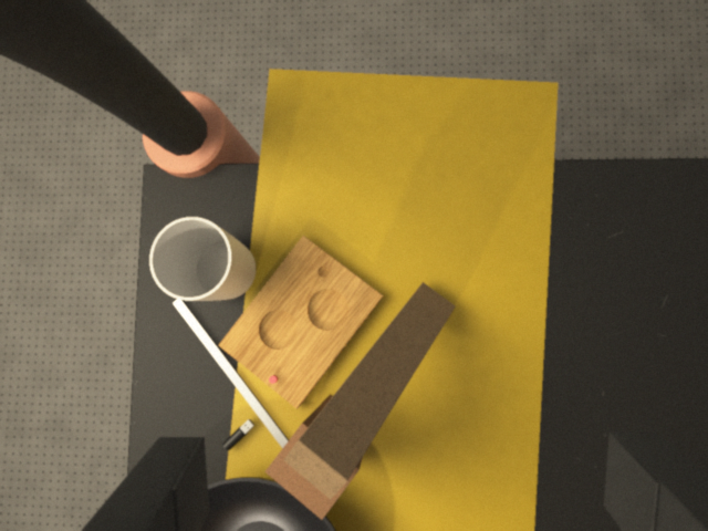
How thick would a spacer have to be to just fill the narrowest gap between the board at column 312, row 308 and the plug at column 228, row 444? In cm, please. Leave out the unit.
4.0

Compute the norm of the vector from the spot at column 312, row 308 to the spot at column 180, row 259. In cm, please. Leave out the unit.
13.8

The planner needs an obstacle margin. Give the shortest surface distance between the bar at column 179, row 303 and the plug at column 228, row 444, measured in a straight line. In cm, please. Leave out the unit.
0.8

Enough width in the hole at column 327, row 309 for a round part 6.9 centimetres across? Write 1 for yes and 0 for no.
0

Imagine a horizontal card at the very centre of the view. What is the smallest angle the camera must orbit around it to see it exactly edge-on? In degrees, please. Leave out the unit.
82

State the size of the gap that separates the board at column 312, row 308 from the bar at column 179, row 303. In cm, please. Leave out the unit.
0.5

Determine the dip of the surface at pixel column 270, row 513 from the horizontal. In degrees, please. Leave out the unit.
10

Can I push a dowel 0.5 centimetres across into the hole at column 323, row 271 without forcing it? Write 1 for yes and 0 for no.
1

